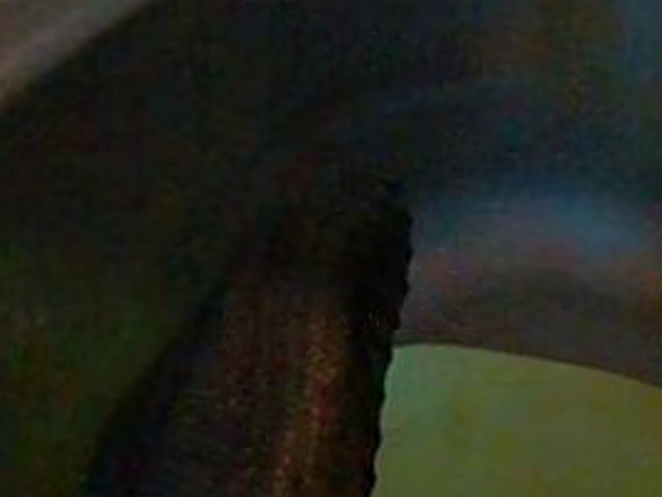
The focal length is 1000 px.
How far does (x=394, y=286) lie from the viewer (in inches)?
3.50

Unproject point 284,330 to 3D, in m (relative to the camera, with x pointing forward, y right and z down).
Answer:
(0.072, -0.003, 0.006)

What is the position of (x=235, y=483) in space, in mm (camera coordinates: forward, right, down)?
(64, -5, 14)

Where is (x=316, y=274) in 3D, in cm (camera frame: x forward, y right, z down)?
(7.8, -0.1, 0.2)

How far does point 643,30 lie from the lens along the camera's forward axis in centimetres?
34.9

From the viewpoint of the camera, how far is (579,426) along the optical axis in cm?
33.5

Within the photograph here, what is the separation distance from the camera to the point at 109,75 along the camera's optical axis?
229 mm

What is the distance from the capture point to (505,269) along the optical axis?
1.275 ft

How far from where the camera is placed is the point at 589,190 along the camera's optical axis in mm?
386

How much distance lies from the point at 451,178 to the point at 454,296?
0.149ft

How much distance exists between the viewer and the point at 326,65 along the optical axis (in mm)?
313

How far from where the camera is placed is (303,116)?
12.32 inches

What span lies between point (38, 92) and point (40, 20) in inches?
0.88

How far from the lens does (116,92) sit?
231mm
